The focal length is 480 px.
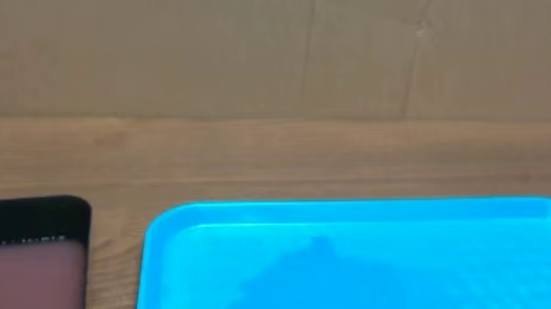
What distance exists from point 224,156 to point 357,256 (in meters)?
0.20

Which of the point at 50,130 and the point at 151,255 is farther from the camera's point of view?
the point at 50,130

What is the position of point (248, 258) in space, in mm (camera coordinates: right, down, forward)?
(-22, 81, 371)

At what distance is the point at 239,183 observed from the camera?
479 millimetres

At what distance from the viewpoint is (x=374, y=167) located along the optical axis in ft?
1.76

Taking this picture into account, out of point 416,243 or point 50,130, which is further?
point 50,130

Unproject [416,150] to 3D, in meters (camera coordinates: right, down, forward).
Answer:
(0.169, -0.004, 0.582)

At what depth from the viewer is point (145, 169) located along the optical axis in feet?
1.60

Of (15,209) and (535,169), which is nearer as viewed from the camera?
(15,209)

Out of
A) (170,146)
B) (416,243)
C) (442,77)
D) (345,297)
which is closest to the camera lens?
(345,297)

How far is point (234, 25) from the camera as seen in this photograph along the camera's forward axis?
588 millimetres

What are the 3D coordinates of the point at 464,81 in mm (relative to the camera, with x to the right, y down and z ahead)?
(260, -100, 671)

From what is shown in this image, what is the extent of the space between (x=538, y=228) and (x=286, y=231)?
0.24 meters

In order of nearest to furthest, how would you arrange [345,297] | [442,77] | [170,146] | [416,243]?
[345,297] → [416,243] → [170,146] → [442,77]

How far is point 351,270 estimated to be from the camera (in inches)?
14.53

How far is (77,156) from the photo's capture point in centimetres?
50.2

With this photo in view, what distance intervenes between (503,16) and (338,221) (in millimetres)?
401

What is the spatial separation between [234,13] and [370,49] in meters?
0.18

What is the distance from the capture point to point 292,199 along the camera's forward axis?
46.1cm

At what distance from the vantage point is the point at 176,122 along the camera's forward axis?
1.961 ft

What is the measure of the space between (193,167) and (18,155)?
0.19 meters

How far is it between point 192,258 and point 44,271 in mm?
106

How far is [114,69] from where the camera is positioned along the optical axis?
0.58m
